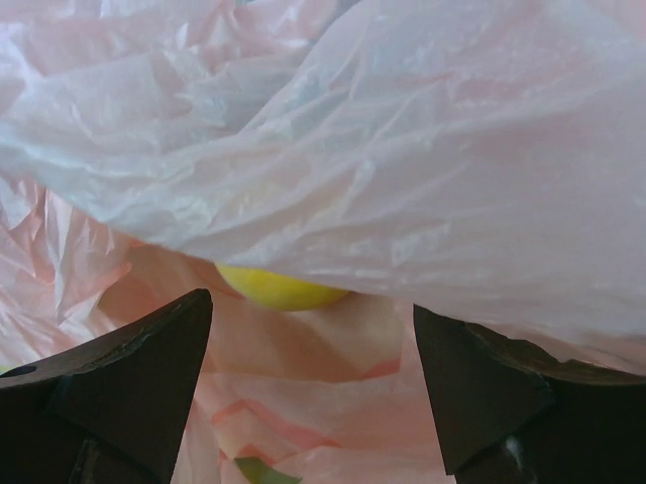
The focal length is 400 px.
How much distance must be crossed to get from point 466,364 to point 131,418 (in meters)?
0.08

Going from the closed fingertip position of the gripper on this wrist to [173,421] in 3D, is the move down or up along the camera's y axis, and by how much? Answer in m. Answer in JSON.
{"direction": "down", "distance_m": 0.031}

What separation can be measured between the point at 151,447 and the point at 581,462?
93mm

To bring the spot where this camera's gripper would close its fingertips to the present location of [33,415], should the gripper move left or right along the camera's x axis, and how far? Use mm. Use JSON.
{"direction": "left", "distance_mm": 39}

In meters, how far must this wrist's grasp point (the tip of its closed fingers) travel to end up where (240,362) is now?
0.04

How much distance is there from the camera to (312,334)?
166 millimetres

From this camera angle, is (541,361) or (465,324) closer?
(541,361)

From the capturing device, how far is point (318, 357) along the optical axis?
164 mm

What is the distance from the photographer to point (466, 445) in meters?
0.09

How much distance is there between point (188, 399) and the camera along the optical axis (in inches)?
4.90

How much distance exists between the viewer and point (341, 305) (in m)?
0.16

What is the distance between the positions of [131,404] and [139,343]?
0.045ft

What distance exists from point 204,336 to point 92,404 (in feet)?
0.22

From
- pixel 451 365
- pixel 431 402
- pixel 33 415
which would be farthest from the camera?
pixel 431 402

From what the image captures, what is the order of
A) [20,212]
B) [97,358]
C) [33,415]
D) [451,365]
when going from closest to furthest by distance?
[33,415] < [97,358] < [451,365] < [20,212]

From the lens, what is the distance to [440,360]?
0.12m

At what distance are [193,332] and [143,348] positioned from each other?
0.115 feet

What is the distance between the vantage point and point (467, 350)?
0.305 feet

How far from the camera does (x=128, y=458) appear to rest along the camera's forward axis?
0.09 meters

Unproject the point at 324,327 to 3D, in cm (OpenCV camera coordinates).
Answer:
(0.0, 3.4, 16.5)

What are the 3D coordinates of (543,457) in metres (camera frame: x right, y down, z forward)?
(0.035, 0.034, 0.064)

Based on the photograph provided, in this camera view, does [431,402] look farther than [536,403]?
Yes

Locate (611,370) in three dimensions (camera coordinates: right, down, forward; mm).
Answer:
(53, 23, 73)

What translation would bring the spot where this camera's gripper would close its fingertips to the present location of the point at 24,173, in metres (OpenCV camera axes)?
(-0.111, -0.047, 0.003)

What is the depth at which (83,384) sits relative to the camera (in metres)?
0.07

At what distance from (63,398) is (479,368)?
80 millimetres

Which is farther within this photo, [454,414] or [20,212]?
[20,212]
